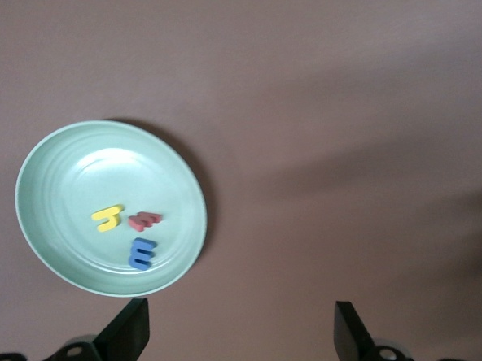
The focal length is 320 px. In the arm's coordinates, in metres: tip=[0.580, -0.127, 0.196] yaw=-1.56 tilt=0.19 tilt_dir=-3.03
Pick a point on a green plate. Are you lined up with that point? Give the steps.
Green plate: pixel (57, 162)
Going straight down, the gripper lands at: (249, 204)
Gap right in the picture ≈ -0.200 m
Gap up in the picture ≈ 0.055 m
Picture right, in the arm's axes = (cos(yaw), sin(yaw)) = (cos(-1.56), sin(-1.56)) = (0.011, -1.000)
Picture up, in the arm's axes = (-sin(yaw), cos(yaw)) = (1.000, 0.011)
Move = gap right * picture right + gap up * picture up = -0.200 * (0.011, -1.000) + 0.055 * (1.000, 0.011) = (0.053, 0.201) m
Target = tip + move = (0.580, -0.127) + (0.053, 0.201) = (0.633, 0.074) m
Length of the move = sqrt(0.053^2 + 0.201^2) = 0.208 m
Lined up (within 0.02 m)? 0.208 >= 0.02, so no
